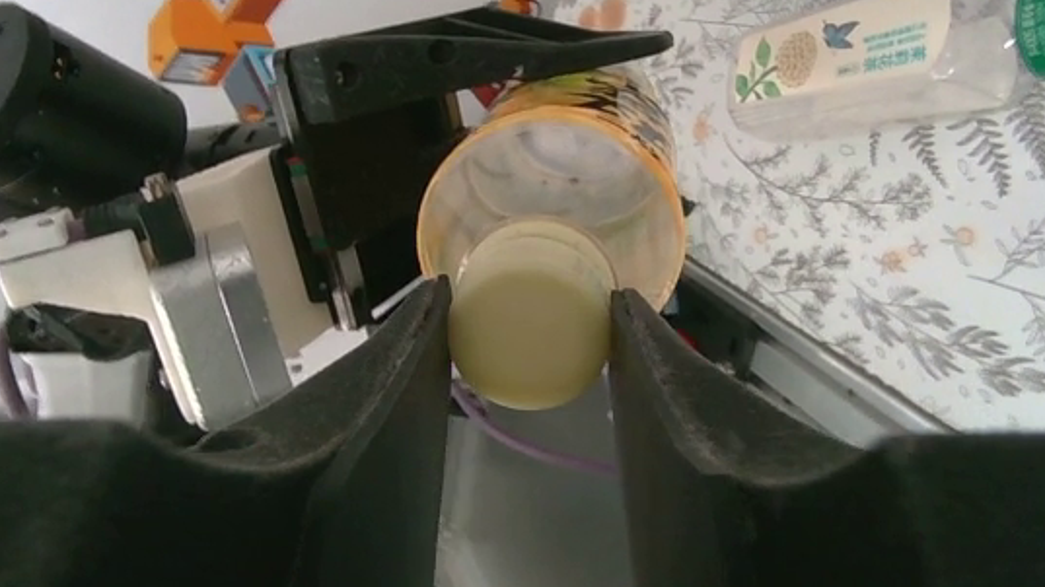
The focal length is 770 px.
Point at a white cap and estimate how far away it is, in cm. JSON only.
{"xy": [530, 310], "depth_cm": 13.6}
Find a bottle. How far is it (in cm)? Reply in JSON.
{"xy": [958, 39], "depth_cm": 31.1}
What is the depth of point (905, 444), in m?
0.037
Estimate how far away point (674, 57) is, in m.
0.566
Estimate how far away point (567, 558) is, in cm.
69.3
